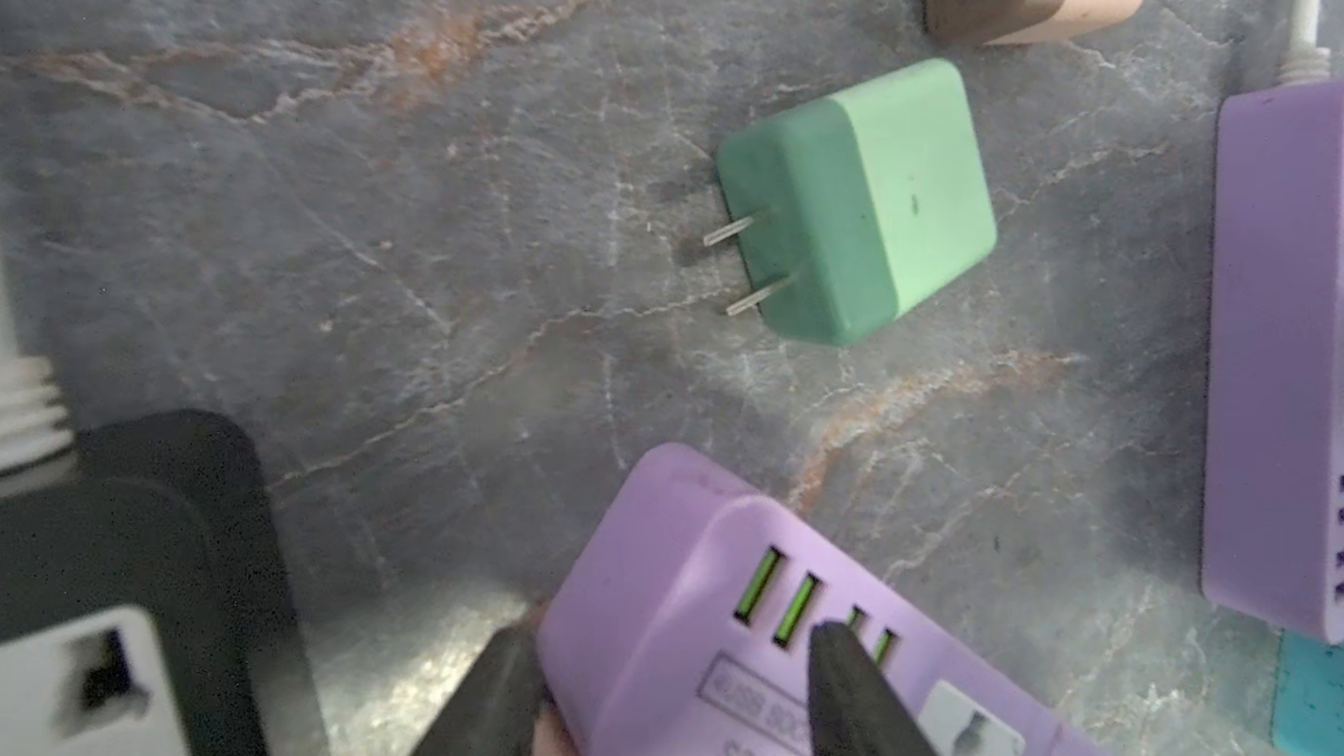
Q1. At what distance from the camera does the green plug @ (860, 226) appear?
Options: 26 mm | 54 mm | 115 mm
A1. 115 mm

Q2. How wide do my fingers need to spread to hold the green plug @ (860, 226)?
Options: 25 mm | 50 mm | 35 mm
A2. 50 mm

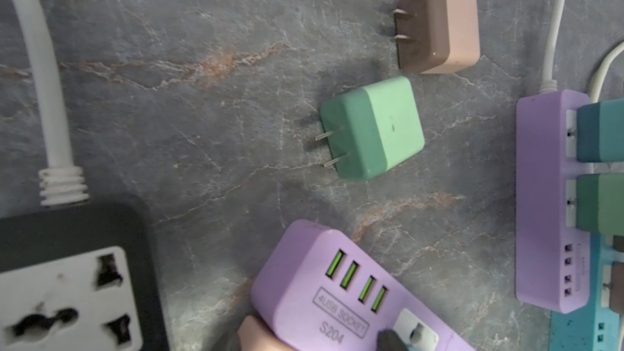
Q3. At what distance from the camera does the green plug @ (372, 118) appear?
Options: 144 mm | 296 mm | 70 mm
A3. 144 mm

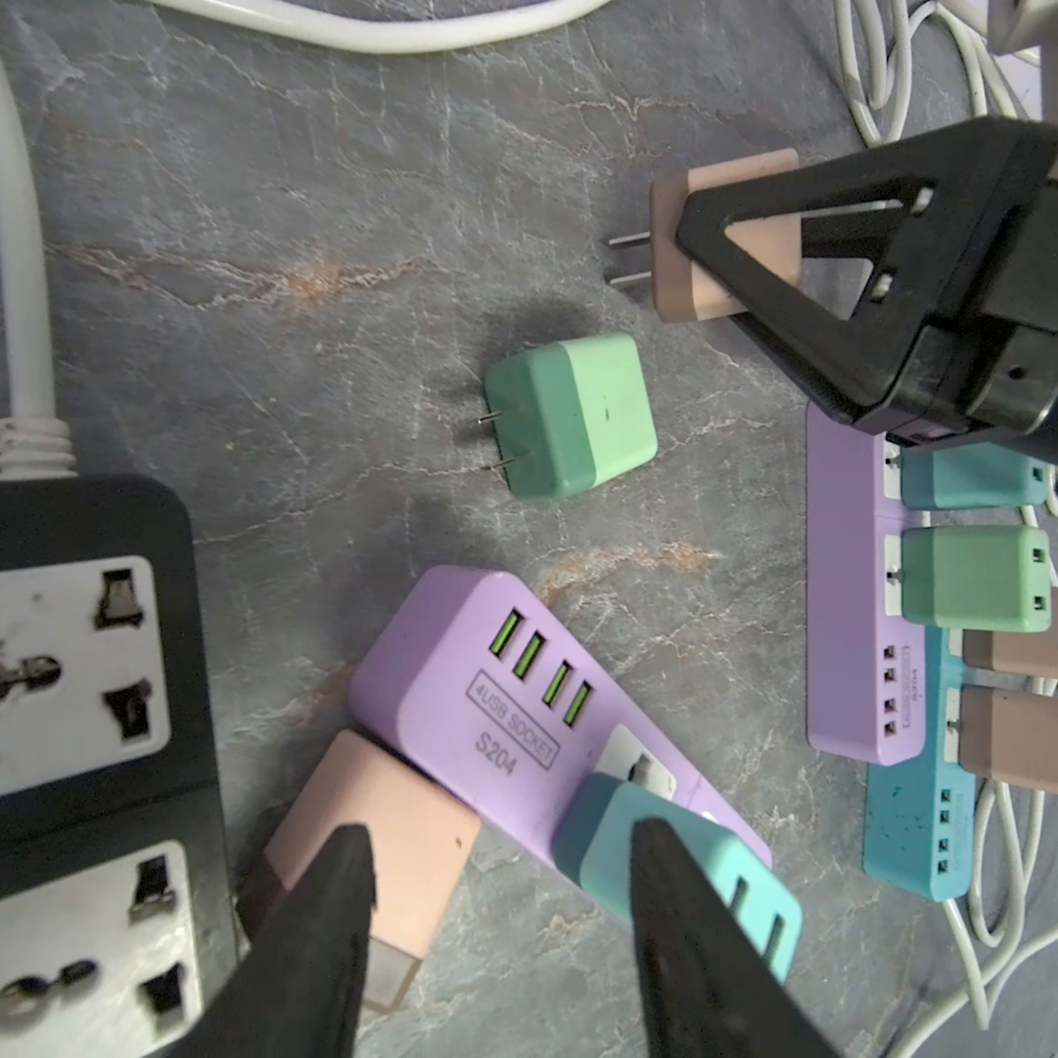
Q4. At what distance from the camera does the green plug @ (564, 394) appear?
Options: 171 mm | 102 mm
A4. 171 mm

